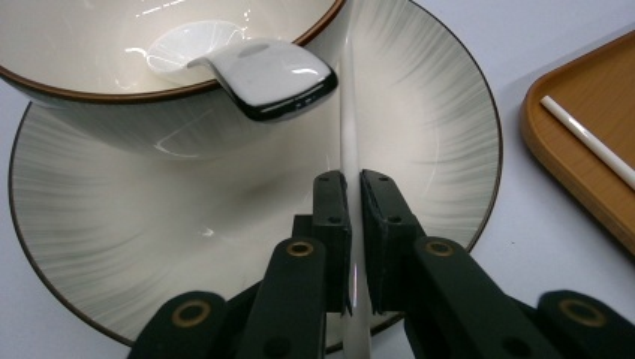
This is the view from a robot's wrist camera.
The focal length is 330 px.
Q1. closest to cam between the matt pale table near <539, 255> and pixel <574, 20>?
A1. The matt pale table near <539, 255>, by the look of it.

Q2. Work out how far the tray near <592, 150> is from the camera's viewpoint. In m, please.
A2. Around 0.145 meters.

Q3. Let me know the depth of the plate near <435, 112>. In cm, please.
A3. 14.2 centimeters, roughly.

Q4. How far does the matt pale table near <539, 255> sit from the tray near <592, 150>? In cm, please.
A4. The distance is about 5.9 centimeters.

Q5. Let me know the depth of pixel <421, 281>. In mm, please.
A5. The depth is 65 millimeters.

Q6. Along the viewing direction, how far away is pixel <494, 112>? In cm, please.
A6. Its depth is about 12.1 centimeters.

